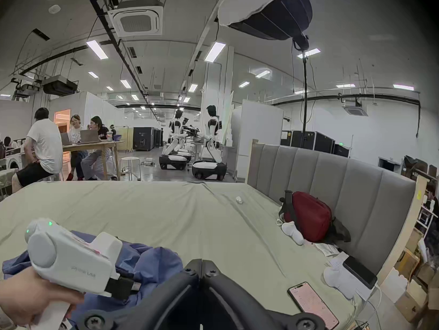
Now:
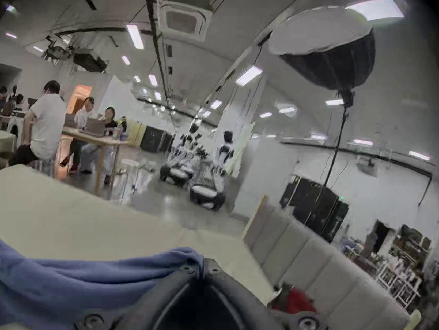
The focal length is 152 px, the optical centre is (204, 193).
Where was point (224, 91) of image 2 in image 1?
[197, 73]
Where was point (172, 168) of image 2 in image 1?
[169, 155]
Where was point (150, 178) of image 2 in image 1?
[152, 171]
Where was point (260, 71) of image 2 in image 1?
[223, 44]
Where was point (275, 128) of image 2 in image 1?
[257, 94]
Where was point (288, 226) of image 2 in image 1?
[277, 151]
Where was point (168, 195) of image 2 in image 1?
[173, 179]
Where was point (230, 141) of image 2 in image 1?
[215, 114]
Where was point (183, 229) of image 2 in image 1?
[191, 184]
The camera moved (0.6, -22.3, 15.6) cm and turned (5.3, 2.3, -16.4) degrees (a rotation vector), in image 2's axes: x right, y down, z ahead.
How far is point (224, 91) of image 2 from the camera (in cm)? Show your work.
Same point in image 1: (197, 73)
Lens distortion: too large to triangulate
Depth ≈ 577.6 cm
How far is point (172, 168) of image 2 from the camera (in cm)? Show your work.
Same point in image 1: (169, 155)
Lens distortion: small
Without the rotation = (169, 155) rotated by (-5.3, -2.3, 16.4) degrees = (173, 160)
Disparity in y = 160 - 168 = -8 px, too small to triangulate
Depth ≈ 355.0 cm
